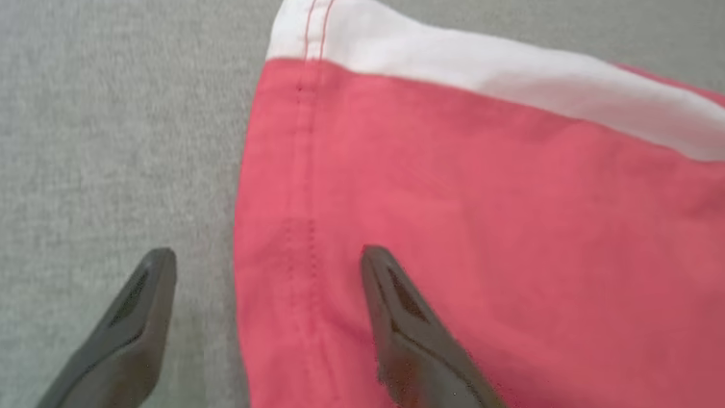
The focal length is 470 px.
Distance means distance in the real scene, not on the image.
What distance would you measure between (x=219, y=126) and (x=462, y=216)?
73 mm

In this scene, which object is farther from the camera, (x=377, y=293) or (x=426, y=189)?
(x=426, y=189)

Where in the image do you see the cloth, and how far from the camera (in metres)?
(514, 260), 0.129 metres

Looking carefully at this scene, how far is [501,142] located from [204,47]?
3.98 inches

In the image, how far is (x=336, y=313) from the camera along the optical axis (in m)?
0.107

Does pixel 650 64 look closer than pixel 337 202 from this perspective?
No

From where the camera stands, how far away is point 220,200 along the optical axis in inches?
4.77

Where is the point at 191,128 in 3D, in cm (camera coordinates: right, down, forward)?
(-5.0, -2.2, 13.2)

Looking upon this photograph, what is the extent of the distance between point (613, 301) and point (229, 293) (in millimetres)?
97

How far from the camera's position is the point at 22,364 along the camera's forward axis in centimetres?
8.5

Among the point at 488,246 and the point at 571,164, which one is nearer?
the point at 488,246

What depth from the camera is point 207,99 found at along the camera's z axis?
141mm

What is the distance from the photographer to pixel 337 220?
0.398ft

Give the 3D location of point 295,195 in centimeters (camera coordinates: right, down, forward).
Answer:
(-1.7, -0.2, 12.2)

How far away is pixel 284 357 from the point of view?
9.8 centimetres

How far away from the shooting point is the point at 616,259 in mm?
139

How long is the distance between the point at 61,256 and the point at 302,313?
5.9 centimetres

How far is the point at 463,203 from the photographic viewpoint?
137mm

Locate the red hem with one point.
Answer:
(274, 242)
